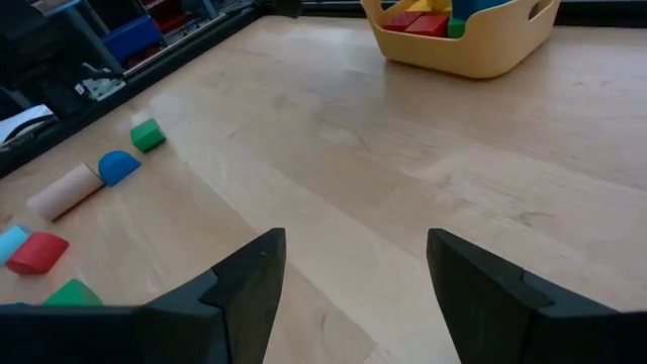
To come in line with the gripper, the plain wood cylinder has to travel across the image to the right.
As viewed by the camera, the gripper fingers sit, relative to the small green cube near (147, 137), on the right.
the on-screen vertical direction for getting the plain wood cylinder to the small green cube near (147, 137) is up
